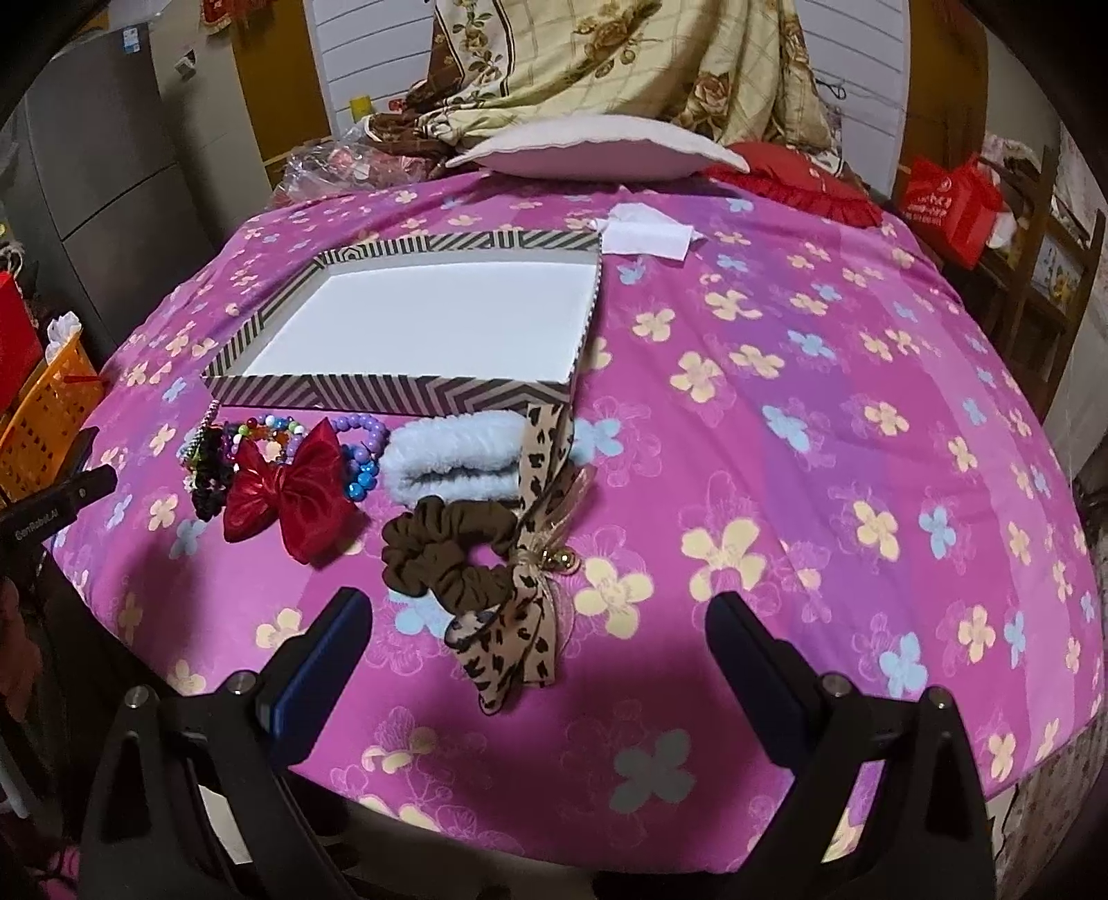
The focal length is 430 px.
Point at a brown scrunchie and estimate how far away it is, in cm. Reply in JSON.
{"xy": [429, 542], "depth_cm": 19.4}
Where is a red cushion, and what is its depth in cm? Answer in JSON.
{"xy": [782, 176], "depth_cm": 49.9}
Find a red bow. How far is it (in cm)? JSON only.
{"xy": [302, 491], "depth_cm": 21.9}
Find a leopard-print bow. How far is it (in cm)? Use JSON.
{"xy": [502, 642], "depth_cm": 14.5}
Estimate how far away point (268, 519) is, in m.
0.230
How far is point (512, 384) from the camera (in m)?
0.233
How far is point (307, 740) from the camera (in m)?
0.065
